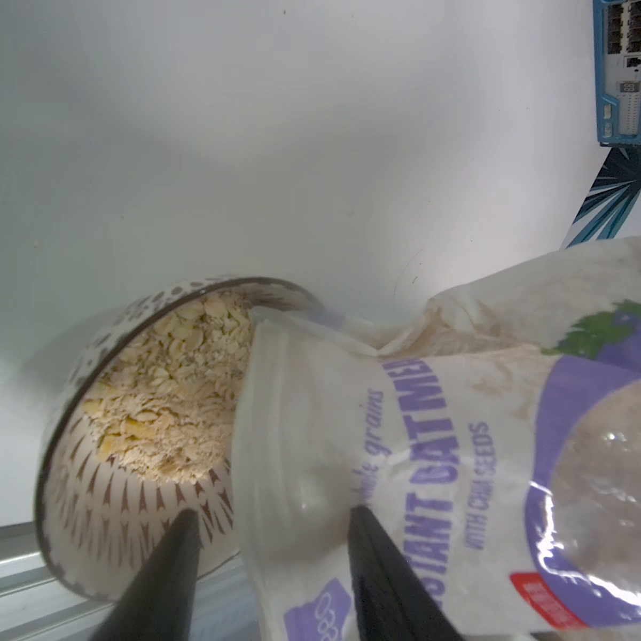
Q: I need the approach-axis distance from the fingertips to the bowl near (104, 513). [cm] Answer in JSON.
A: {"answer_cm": 2.4}
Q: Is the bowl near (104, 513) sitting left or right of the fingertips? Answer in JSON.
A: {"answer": "left"}
